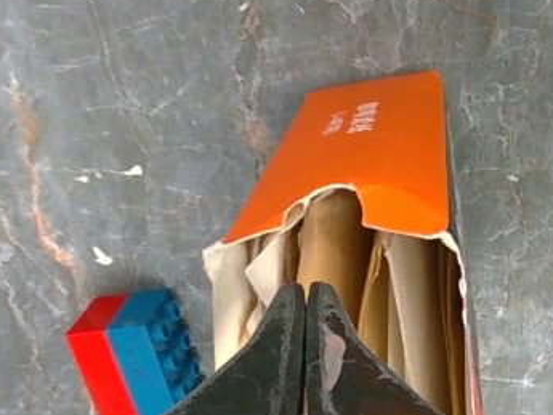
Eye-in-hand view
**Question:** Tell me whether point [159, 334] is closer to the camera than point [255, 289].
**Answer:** No.

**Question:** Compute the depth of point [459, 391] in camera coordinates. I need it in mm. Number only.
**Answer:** 174

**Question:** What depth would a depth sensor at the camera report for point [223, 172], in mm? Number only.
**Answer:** 293

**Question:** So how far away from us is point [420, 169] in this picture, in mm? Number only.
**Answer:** 163

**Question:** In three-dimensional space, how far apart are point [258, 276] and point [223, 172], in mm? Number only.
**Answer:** 134

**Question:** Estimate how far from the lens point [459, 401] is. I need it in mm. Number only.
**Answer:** 174

